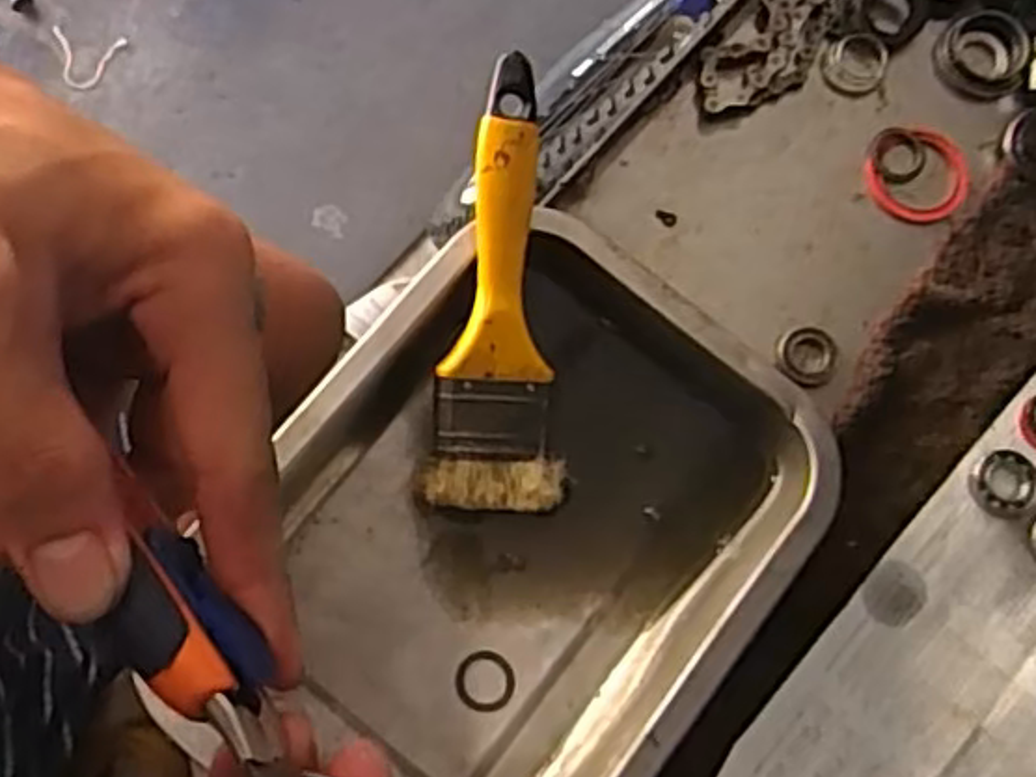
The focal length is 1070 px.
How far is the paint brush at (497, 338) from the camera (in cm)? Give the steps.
Edge pixels: (526, 56), (456, 509)
Physical size parallel to the image plane ≈ 18.7 cm
Apparent size = √((526 - 456)² + (509 - 56)²) = 458 px
Depth = focal length · physical size / apparent size = 1070 · 18.7 / 458 = 43.7 cm
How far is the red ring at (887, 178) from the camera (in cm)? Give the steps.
Edge pixels: (862, 177), (970, 177)
Physical size parallel to the image plane ≈ 4.9 cm
Apparent size = 970 - 862 = 108 px
Depth = focal length · physical size / apparent size = 1070 · 4.9 / 108 = 48.5 cm
